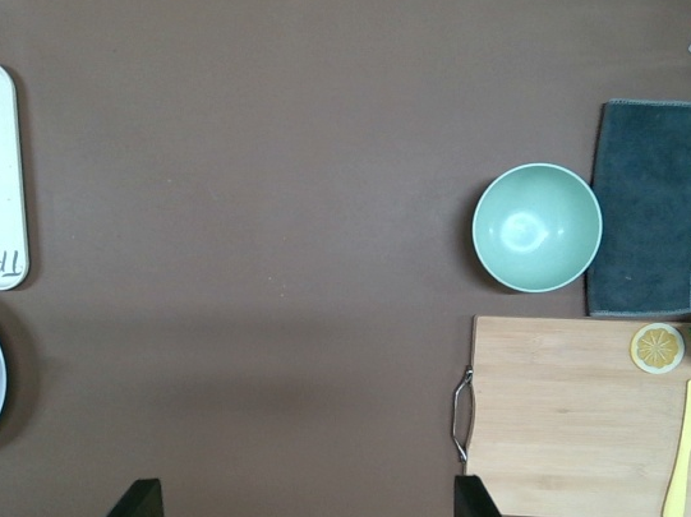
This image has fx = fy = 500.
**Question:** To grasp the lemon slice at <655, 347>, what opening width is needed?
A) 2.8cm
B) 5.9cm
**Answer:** B) 5.9cm

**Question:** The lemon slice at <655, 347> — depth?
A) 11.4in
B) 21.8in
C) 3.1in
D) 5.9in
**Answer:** B) 21.8in

